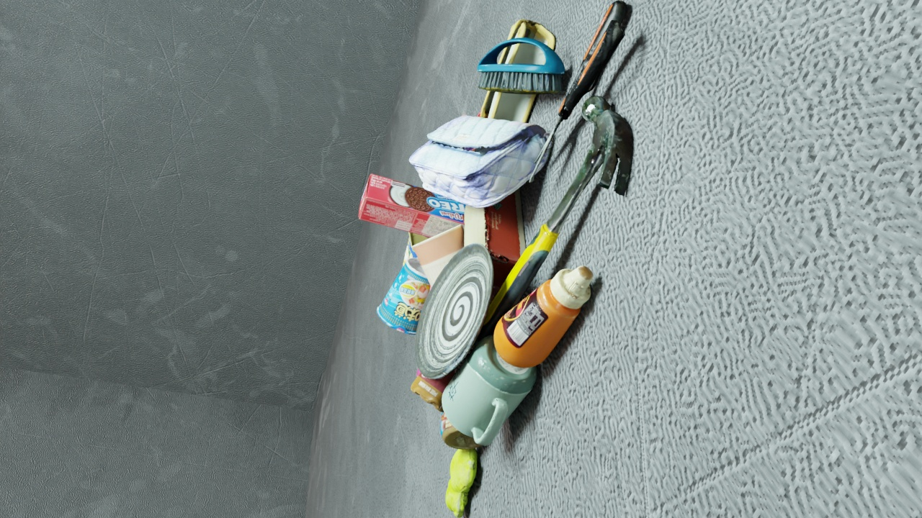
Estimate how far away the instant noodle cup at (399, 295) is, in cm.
115.7
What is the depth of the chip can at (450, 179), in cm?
114.0
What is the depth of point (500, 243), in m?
0.90
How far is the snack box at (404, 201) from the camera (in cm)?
106.5
